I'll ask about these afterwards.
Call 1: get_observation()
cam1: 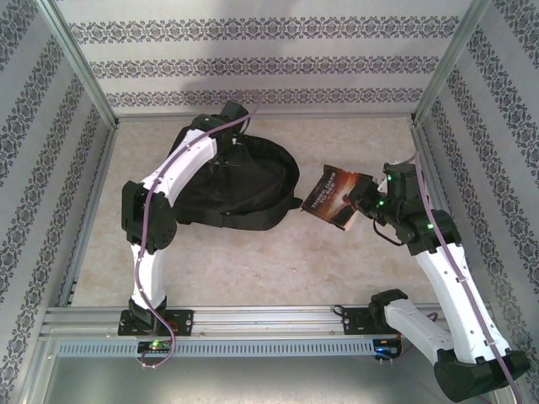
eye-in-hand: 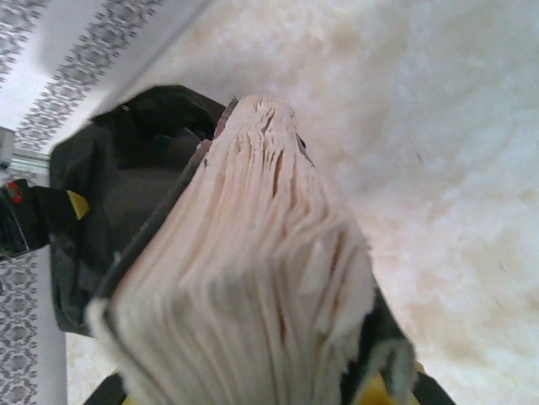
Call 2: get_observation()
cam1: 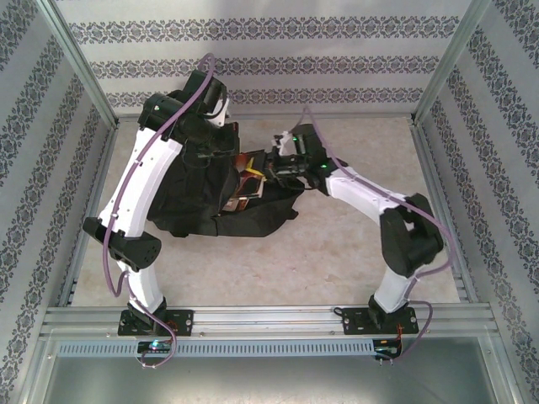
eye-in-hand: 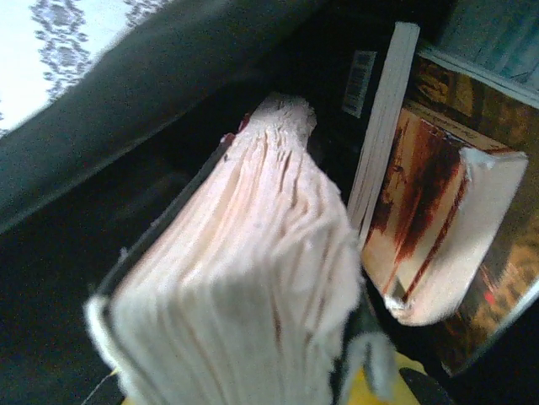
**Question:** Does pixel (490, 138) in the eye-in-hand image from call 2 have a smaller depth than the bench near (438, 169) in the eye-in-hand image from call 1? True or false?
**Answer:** True.

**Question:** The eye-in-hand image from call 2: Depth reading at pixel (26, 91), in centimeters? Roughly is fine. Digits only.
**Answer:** 52

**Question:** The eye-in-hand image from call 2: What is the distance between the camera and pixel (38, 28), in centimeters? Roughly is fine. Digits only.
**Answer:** 51

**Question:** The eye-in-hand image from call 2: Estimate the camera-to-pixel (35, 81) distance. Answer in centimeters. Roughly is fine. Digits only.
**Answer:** 52

